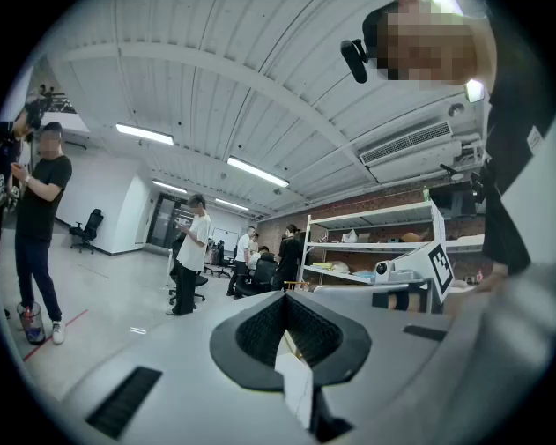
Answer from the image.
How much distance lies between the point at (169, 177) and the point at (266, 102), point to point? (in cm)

Somewhere around 427 cm.

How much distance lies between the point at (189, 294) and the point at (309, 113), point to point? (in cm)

Somewhere around 265 cm.

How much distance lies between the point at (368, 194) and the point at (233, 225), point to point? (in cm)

Somewhere around 499 cm.

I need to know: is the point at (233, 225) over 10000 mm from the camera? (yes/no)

no

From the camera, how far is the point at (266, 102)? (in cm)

It's roughly 137 cm from the lens.

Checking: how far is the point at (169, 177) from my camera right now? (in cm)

Around 372 cm.

